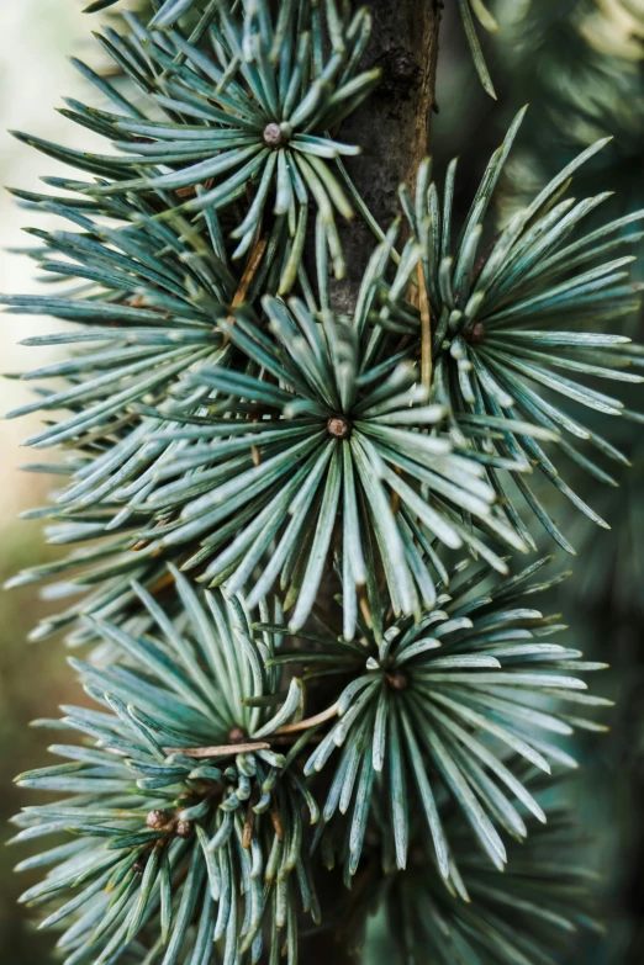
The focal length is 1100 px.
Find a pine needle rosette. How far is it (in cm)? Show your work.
Position in the image: (322, 471)
Endpoints: (193, 378), (503, 563)
Span in pixels = √((503 − 193)² + (563 − 378)²) = 361 px
True span ≈ 4.0 cm
Depth = focal length × true span ÷ span in pixels = 1100 × 4.0 ÷ 361 = 12.2 cm
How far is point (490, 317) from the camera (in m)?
0.135
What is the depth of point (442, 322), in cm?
13.0
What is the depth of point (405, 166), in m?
0.136
